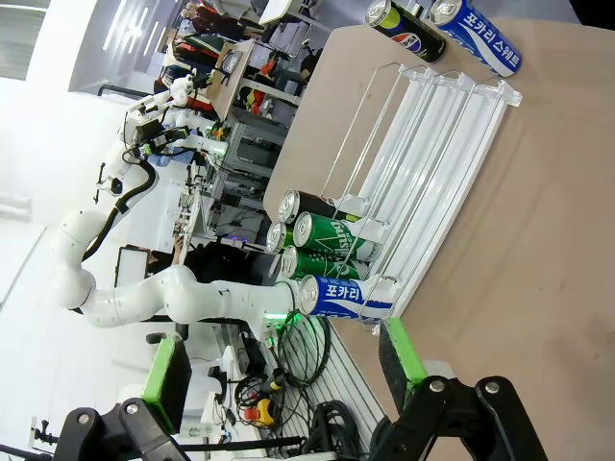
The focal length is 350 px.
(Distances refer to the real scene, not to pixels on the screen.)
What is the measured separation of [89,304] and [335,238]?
73.6cm

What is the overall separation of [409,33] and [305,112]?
513mm

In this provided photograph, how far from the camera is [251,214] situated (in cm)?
345.7

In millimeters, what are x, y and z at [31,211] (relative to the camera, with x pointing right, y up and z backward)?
(-3419, 316, -3340)

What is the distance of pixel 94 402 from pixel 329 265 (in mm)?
2862

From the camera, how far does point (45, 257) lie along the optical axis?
314.5 cm

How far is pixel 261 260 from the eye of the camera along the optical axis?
11.010 feet

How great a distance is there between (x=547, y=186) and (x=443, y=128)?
19.3cm

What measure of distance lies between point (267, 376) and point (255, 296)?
0.300 meters

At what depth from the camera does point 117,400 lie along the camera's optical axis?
247.0 cm

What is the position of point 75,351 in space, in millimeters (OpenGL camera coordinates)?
(-2112, -1041, -2556)

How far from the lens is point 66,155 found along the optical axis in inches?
129.72

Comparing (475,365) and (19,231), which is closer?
(475,365)

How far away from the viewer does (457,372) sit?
37.9 cm

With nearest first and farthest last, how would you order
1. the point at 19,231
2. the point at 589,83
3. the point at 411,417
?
the point at 411,417 < the point at 589,83 < the point at 19,231

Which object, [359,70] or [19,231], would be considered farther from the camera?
[19,231]

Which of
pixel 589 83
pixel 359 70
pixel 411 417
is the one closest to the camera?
pixel 411 417

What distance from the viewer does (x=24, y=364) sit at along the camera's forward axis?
6.695 ft

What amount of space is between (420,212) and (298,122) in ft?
1.953

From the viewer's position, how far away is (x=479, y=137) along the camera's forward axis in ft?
1.338

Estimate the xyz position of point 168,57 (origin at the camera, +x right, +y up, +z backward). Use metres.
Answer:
(-1.761, 2.276, -3.764)

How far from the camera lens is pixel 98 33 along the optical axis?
3.274 m

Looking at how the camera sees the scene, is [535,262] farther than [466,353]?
No
